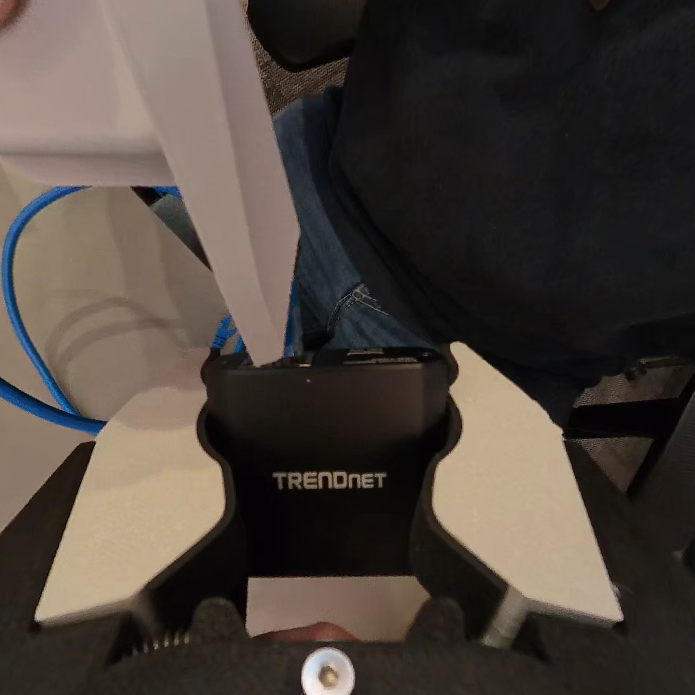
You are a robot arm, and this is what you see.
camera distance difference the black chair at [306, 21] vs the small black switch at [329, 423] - 28.8 cm
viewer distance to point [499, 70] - 26.5 cm
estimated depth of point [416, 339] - 41.5 cm
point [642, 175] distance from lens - 23.4 cm
